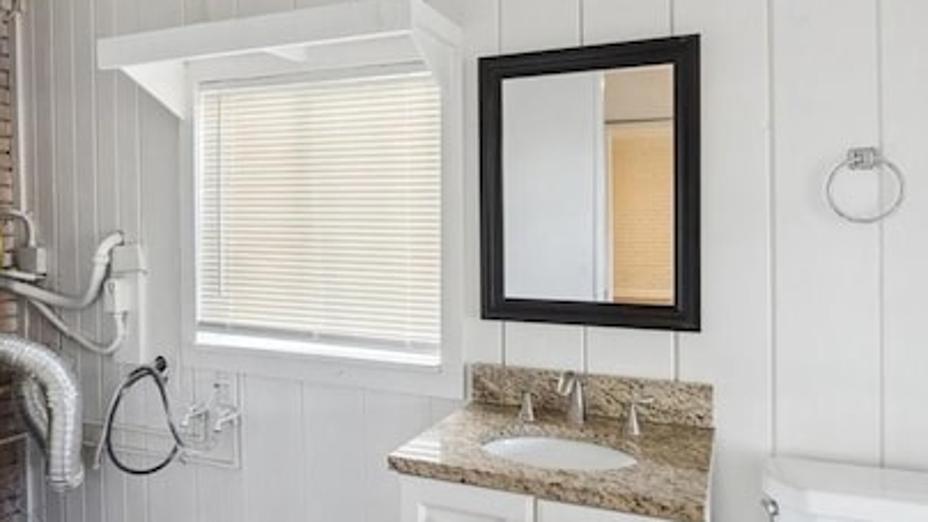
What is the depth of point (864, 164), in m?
1.729
